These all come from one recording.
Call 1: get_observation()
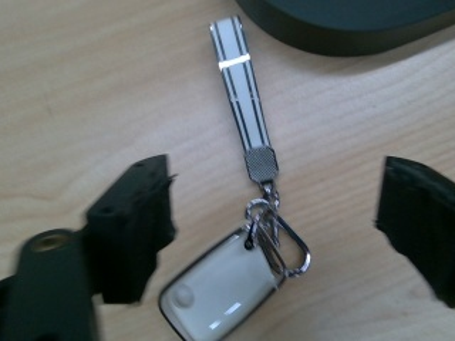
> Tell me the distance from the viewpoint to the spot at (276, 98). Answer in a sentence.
It's 17.3 centimeters away.
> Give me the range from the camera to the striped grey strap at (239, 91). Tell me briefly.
Approximately 15.6 centimeters.
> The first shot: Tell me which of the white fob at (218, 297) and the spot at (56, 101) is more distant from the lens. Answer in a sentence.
It's the spot at (56, 101).
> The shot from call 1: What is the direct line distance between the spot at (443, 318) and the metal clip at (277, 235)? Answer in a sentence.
I'd say 9.6 centimeters.
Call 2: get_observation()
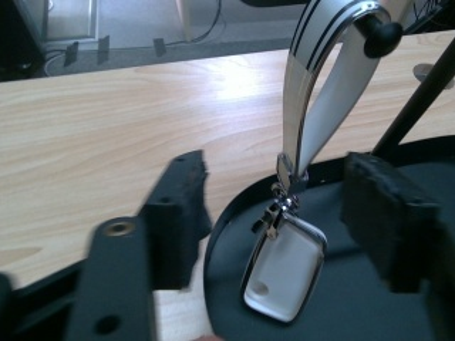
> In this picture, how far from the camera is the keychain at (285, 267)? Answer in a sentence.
It's about 18.3 centimeters away.
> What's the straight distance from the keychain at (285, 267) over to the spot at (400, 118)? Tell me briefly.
Estimated: 12.0 centimeters.
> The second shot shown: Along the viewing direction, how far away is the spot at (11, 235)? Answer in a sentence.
The camera is 22.8 centimeters from the spot at (11, 235).
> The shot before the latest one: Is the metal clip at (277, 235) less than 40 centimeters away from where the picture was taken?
yes
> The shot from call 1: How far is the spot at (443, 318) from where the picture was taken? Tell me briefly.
Approximately 15.3 centimeters.
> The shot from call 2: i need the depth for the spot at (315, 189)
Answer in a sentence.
It's about 25.3 centimeters away.
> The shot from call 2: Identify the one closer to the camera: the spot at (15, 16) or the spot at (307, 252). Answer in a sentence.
The spot at (307, 252) sits closer.
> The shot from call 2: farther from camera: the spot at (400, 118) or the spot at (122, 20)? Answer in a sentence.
I think the spot at (122, 20).
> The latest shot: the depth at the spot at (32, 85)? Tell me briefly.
Around 32.4 centimeters.
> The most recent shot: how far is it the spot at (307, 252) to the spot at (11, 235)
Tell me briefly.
Close to 20.7 centimeters.
